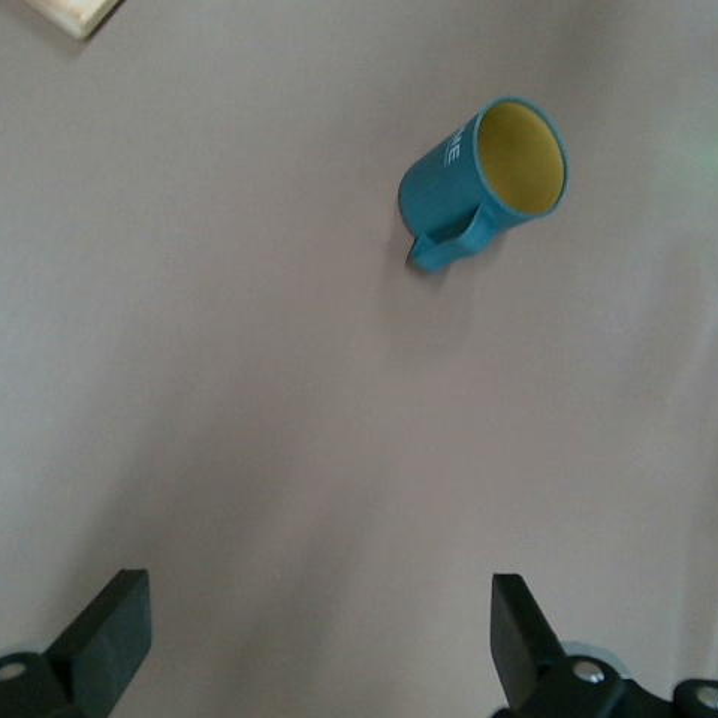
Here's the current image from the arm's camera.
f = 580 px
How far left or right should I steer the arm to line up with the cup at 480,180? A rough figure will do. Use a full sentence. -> Centering the tool tip on the cup at 480,180 calls for a sideways translation of 0.08 metres right.
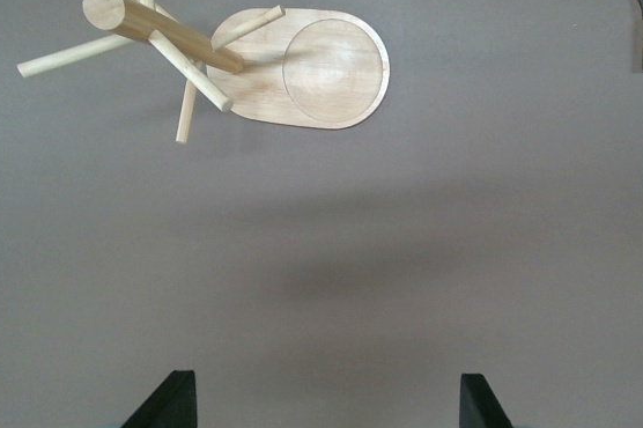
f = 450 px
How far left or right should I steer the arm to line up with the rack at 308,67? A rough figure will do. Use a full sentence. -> Centering the tool tip on the rack at 308,67 calls for a sideways translation of 0.05 metres left.
